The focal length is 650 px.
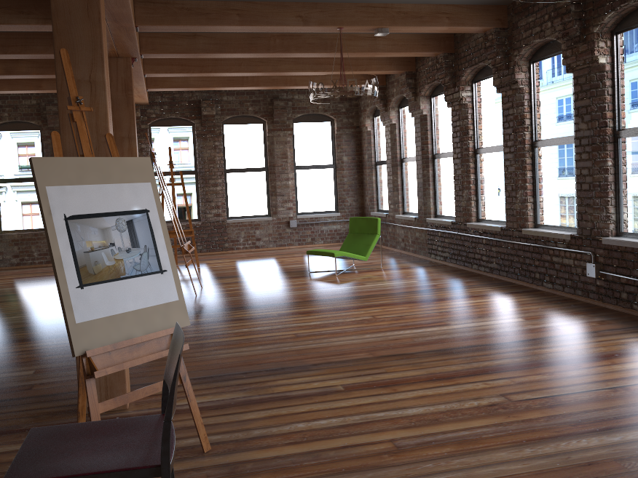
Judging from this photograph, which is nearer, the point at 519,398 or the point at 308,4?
the point at 519,398

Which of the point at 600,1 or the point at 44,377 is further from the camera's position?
the point at 600,1

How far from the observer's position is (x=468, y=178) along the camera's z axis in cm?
922

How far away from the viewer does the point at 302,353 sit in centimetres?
524

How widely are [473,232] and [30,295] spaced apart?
627 centimetres

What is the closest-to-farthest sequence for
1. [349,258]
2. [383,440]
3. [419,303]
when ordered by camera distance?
[383,440] < [419,303] < [349,258]

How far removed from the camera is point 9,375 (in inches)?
198

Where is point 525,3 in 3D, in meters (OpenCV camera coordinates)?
(2.36, -2.70, 7.31)

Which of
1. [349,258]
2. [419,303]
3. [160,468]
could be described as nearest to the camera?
[160,468]

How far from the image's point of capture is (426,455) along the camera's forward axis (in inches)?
128

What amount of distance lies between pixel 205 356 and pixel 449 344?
200 centimetres

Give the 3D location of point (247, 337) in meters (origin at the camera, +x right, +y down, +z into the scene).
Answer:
(-0.65, 0.89, 5.91)

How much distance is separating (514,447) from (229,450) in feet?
4.77

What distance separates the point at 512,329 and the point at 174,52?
5.42m

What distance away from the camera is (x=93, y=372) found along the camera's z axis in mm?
2976

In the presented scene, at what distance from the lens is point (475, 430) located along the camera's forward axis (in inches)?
139

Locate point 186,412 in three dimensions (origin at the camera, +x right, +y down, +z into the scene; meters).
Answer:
(-0.82, 1.07, 4.01)

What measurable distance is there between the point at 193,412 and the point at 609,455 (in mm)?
2068

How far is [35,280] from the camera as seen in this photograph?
417 inches

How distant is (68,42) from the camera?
3869 millimetres

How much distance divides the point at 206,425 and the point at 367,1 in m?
5.25

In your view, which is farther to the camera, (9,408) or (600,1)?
(600,1)

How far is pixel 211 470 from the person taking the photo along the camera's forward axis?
3.19m
